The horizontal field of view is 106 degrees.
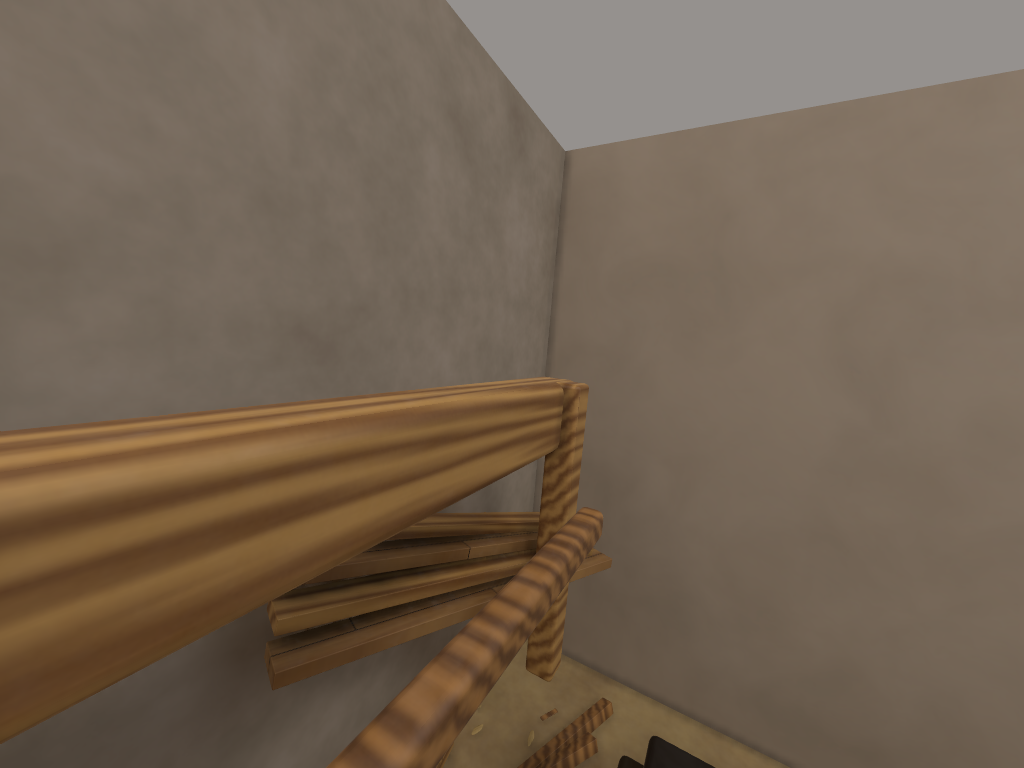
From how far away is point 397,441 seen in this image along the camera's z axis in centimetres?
47.7

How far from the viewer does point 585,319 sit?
1750 millimetres

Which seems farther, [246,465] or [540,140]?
[540,140]

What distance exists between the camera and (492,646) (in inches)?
18.87

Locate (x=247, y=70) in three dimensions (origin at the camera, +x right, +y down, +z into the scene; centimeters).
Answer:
(-44.6, -52.9, 64.7)

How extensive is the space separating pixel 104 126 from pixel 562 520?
107.3 cm

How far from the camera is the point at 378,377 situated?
3.194ft

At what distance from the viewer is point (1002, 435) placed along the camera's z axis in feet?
3.75

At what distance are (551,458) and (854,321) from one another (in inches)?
46.01

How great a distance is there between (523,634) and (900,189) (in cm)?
170.0

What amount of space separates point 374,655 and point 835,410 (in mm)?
1674

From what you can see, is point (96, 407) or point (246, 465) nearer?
point (246, 465)

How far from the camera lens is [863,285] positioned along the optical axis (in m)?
1.28

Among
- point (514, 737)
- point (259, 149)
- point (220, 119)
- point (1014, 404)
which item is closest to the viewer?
point (220, 119)

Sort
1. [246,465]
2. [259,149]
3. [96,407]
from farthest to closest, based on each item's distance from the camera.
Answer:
[259,149] > [96,407] > [246,465]

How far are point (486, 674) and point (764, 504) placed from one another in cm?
140.2

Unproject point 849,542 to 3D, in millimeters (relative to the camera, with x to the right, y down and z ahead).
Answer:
(1173, 551, 1334)

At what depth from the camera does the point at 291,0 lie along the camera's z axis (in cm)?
69.2

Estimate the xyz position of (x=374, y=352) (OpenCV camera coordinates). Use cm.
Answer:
(-34.1, -7.8, 95.3)

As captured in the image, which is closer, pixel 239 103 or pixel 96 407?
pixel 96 407

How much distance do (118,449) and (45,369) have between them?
1.318ft

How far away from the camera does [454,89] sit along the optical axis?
3.546ft

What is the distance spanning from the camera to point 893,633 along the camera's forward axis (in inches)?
50.85
